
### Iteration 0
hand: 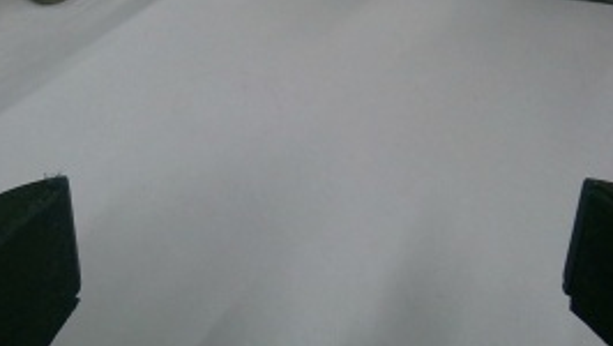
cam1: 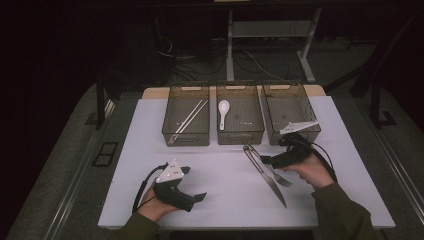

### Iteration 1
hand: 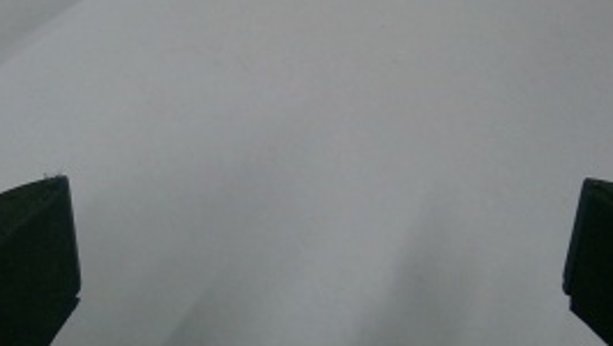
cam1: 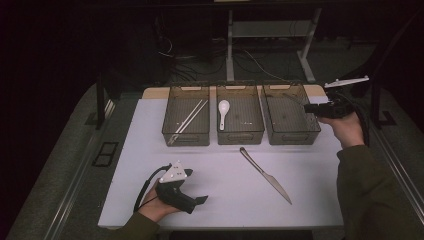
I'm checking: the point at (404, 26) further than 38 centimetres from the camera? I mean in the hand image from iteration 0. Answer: no
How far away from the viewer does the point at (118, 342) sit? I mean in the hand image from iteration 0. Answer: 12.9 centimetres, roughly.
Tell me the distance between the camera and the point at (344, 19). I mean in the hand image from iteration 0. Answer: Approximately 23.2 centimetres.
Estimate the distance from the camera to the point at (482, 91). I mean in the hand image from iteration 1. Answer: The depth is 19.9 centimetres.
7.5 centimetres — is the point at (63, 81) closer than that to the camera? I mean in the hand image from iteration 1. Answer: no
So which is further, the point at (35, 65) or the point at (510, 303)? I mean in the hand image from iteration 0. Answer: The point at (35, 65) is the more distant one.
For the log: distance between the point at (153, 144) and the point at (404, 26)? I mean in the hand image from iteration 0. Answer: That's roughly 13.2 centimetres.
